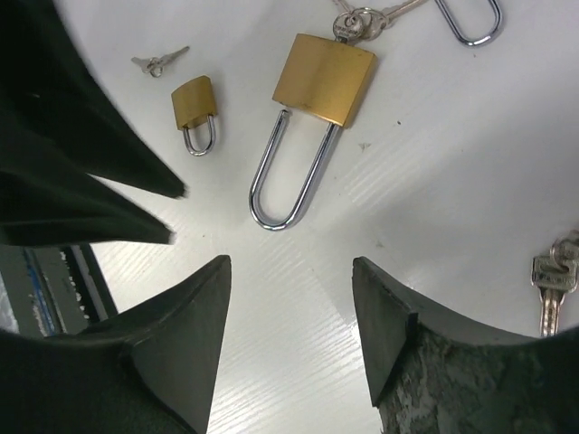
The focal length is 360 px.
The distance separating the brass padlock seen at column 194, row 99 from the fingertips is 18 centimetres.
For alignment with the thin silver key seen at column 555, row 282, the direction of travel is right.
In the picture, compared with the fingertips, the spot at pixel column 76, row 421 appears lower.
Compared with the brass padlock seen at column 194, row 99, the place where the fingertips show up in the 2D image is lower.
